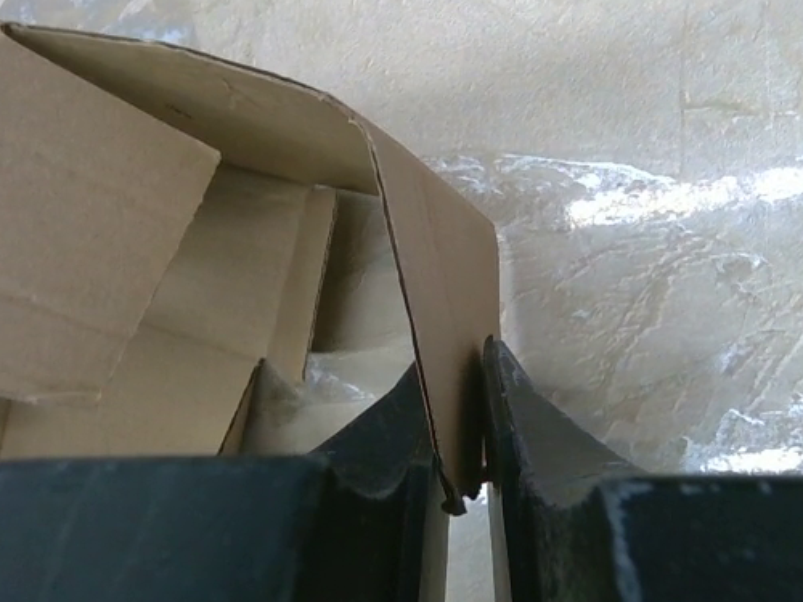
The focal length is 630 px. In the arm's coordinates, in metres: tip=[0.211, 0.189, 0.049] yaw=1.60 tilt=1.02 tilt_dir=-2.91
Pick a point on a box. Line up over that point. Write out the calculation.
Box: pixel (142, 188)
Where the gripper would land: (510, 354)
Offset right in the image: about -0.047 m
Offset up in the image: about 0.031 m
Image right, in the arm's axes = (cos(yaw), sin(yaw)) = (cos(1.60), sin(1.60)) = (-0.029, 1.000)
Image up, in the arm's axes = (-sin(yaw), cos(yaw)) = (-1.000, -0.029)
Move = offset right * image right + offset up * image up = -0.047 * (-0.029, 1.000) + 0.031 * (-1.000, -0.029) = (-0.030, -0.048) m
Target = tip + move = (0.211, 0.189) + (-0.030, -0.048) = (0.181, 0.141) m
Length of the move = sqrt((-0.030)^2 + (-0.048)^2) = 0.057 m
Lined up already (within 0.02 m)? 0.057 >= 0.02, so no
